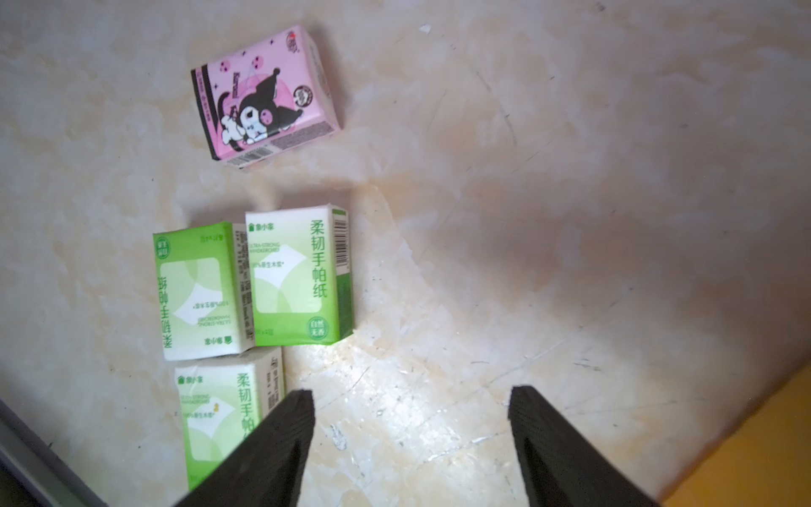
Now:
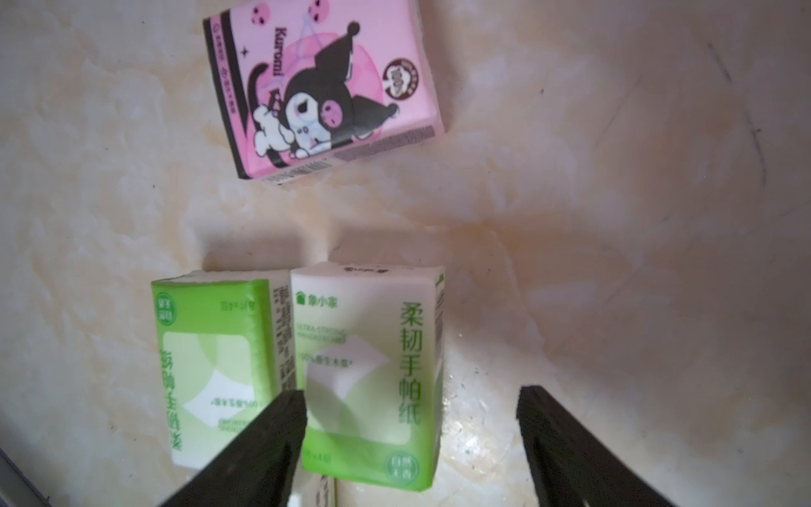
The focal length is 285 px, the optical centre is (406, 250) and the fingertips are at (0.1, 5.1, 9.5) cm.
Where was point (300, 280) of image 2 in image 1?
[251, 216]
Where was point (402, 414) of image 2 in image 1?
[315, 291]
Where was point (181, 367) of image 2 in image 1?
[172, 286]
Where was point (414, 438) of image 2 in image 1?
[323, 306]
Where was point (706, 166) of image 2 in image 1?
[485, 136]
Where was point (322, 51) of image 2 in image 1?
[260, 84]
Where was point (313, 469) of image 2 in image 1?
[263, 342]
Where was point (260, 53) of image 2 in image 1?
[225, 87]
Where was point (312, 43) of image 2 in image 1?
[254, 80]
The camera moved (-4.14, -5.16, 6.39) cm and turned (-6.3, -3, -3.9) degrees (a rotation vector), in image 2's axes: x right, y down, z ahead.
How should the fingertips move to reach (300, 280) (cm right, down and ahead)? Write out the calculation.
In image 1: (251, 216)
Lens distortion: small
Corrected for the turn = (251, 216) rotated by (6.3, 3, 3.9) degrees = (270, 175)
Disparity in y = 175 − 280 = -105 px
Pixels from centre = 175 − 250 = -75 px
Depth = (focal length × move down − pixels from centre × move ahead) ÷ disparity = (285 × (-5.16) − (-75) × 6.39) ÷ (-105) = (-1470.6 − (-479.25)) ÷ (-105) = -991.35 ÷ (-105) = 9.4 cm
Right of the camera = (x − centre x) × depth ÷ focal length = (300 − 406) × 9.4 ÷ 285 = -3.5 cm
Down from the camera = (y − centre y) × depth ÷ focal length = (280 − 250) × 9.4 ÷ 285 = 1.0 cm
Offset = (right, down, depth) − fingertips = (-3.5, 1.0, 9.4) − (0.1, 5.1, 9.5) = (-3.6, -4.1, -0.1) cm
If I closed now, would that point be between the fingertips? no
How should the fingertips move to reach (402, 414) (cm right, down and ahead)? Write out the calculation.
In image 1: (315, 291)
Lens distortion: small
Corrected for the turn = (315, 291) rotated by (6.3, 3, 3.9) degrees = (330, 253)
Disparity in y = 253 − 414 = -161 px
Pixels from centre = 253 − 250 = 3 px
Depth = (focal length × move down − pixels from centre × move ahead) ÷ disparity = (285 × (-5.16) − 3 × 6.39) ÷ (-161) = (-1470.6 − 19.17) ÷ (-161) = -1489.77 ÷ (-161) = 9.3 cm
Right of the camera ≈ -0.1 cm
Down from the camera ≈ 5.0 cm
Offset = (right, down, depth) − fingertips = (-0.1, 5.0, 9.3) − (0.1, 5.1, 9.5) = (-0.2, -0.1, -0.2) cm
If I closed now, would that point be between the fingertips? yes
